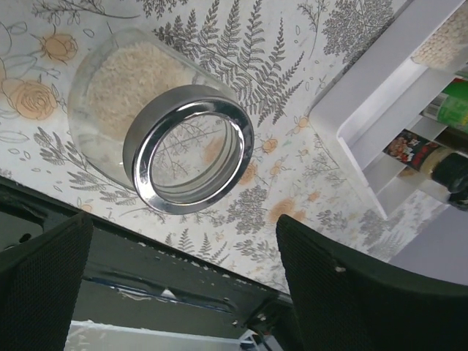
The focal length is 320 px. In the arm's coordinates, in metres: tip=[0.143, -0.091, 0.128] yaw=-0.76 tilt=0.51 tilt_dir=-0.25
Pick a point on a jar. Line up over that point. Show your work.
Jar: at (161, 126)
Going straight down, the gripper lands at: (167, 193)
Error right in the picture ≈ -0.003 m
Error up in the picture ≈ 0.040 m
Picture right, in the arm's axes = (cos(yaw), sin(yaw)) = (cos(-0.76), sin(-0.76)) = (0.725, -0.689)
Picture up, in the arm's axes = (-sin(yaw), cos(yaw)) = (0.689, 0.725)
Move = error right · picture right + error up · picture up = -0.003 · (0.725, -0.689) + 0.040 · (0.689, 0.725) = (0.025, 0.031) m
Goal = tip + move = (0.143, -0.091) + (0.025, 0.031) = (0.168, -0.060) m
Length of the move = √(0.025² + 0.031²) = 0.040 m
Lined up before moving (within 0.02 m)? 0.040 ≥ 0.02, so no
